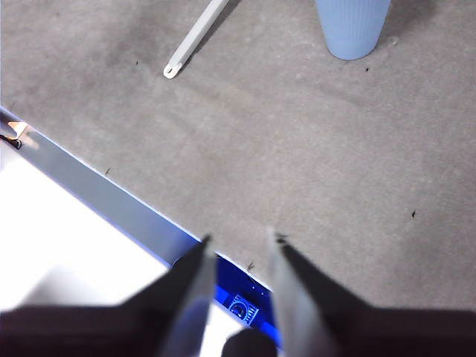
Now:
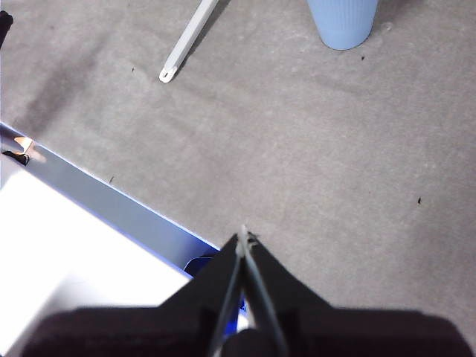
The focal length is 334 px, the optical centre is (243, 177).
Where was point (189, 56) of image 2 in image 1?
[194, 54]
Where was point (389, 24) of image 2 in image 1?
[395, 39]
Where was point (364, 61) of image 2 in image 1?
[368, 73]
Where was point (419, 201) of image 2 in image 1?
[413, 215]
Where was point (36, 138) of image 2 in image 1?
[33, 124]
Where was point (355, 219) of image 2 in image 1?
[349, 228]
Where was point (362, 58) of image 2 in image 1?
[366, 70]
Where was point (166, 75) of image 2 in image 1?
[170, 71]
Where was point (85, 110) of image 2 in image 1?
[86, 100]
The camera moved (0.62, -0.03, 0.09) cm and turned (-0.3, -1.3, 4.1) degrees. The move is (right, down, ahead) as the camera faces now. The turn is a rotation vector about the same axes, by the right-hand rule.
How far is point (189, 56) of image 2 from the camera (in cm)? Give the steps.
Same point in image 1: (194, 54)
Lens distortion: small
Without the rotation = (194, 54) rotated by (0.3, 1.3, -4.1) degrees = (193, 56)
Parallax in x = 193 - 189 = 4 px, too small to triangulate
Depth by eye ≈ 44.7 cm
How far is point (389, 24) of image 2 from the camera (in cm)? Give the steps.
Same point in image 1: (395, 39)
Lens distortion: small
Without the rotation = (395, 39) rotated by (0.3, 1.3, -4.1) degrees = (394, 25)
Parallax in x = 394 - 389 = 5 px, too small to triangulate
Depth by eye ≈ 37.1 cm
